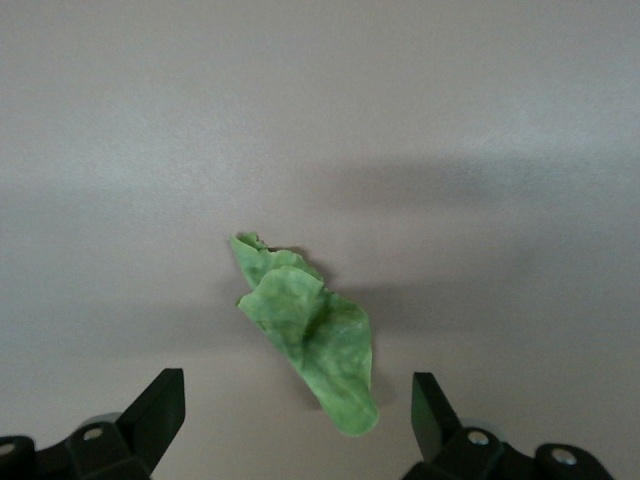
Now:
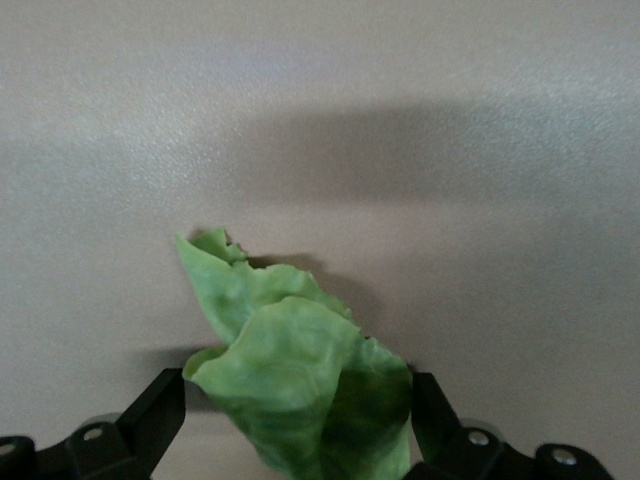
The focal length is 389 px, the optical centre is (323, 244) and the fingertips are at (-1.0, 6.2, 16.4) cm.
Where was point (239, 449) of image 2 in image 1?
[260, 359]
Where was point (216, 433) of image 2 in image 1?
[247, 348]
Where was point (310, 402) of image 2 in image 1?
[295, 316]
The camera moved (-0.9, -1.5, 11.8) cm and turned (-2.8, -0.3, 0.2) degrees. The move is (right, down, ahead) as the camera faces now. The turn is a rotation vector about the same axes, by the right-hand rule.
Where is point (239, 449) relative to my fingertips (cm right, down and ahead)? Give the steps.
Match in image 1: (260, 359)
Lens distortion: small
With the camera's turn undone = (260, 359) rotated by (2.8, 0.3, -0.2) degrees = (263, 339)
Parallax in y = 339 - 449 = -110 px
Pixels from centre = 339 - 244 = 95 px
Depth = (focal length × move down - pixels from centre × move ahead) / parallax = (389 × (-1.5) - 95 × 11.8) / (-110) = (-583.5 - 1121) / (-110) = -1704.5 / (-110) = 15.5 cm
Right of the camera = (x - centre x) × depth / focal length = (239 - 323) × 15.5 / 389 = -3.3 cm
Down from the camera = (y - centre y) × depth / focal length = (449 - 244) × 15.5 / 389 = 8.2 cm
From the fingertips = (right, down, depth) - fingertips = (-3.3, 8.2, 15.5) - (-1.0, 6.2, 16.4) = (-2.3, 2.0, -0.9) cm
If I closed now, would that point be between the fingertips? no
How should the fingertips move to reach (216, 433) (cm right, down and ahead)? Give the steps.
Match in image 1: (247, 348)
Lens distortion: small
With the camera's turn undone = (247, 348) rotated by (2.8, 0.3, -0.2) degrees = (250, 328)
Parallax in y = 328 - 433 = -105 px
Pixels from centre = 328 - 244 = 84 px
Depth = (focal length × move down - pixels from centre × move ahead) / parallax = (389 × (-1.5) - 84 × 11.8) / (-105) = (-583.5 - 991.2) / (-105) = -1574.7 / (-105) = 15.0 cm
Right of the camera = (x - centre x) × depth / focal length = (216 - 323) × 15.0 / 389 = -4.1 cm
Down from the camera = (y - centre y) × depth / focal length = (433 - 244) × 15.0 / 389 = 7.3 cm
From the fingertips = (right, down, depth) - fingertips = (-4.1, 7.3, 15.0) - (-1.0, 6.2, 16.4) = (-3.1, 1.1, -1.4) cm
If I closed now, would that point be between the fingertips? maybe
